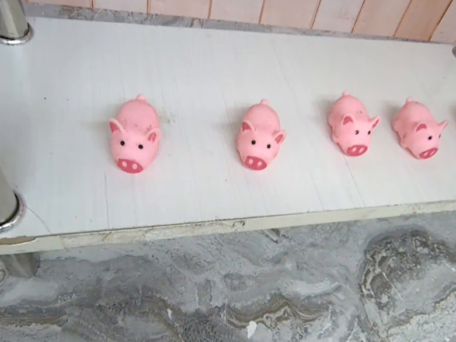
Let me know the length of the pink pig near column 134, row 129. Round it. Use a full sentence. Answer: The object referred to as the pink pig near column 134, row 129 is roughly 5 cm long.
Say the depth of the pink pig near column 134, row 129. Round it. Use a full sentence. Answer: The pink pig near column 134, row 129 sits 25 cm from the camera.
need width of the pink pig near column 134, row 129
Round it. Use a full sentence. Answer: The pink pig near column 134, row 129 is roughly 3 cm across.
